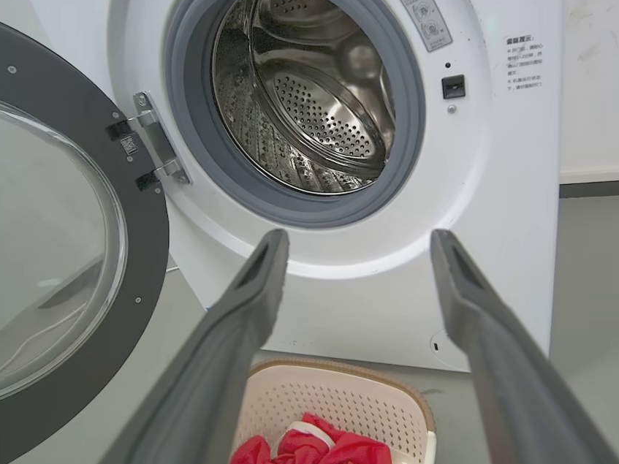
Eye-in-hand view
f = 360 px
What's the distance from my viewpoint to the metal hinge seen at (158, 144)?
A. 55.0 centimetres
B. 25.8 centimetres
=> A
